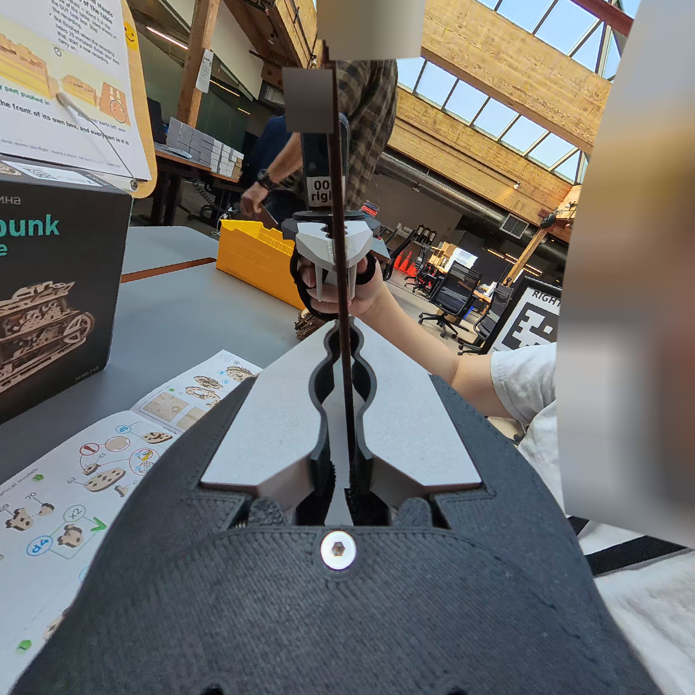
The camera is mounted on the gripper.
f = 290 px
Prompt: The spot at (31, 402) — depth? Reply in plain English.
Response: 0.224 m, roughly.

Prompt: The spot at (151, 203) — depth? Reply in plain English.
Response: 3.351 m, roughly.

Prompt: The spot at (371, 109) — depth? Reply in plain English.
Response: 1.163 m, roughly.

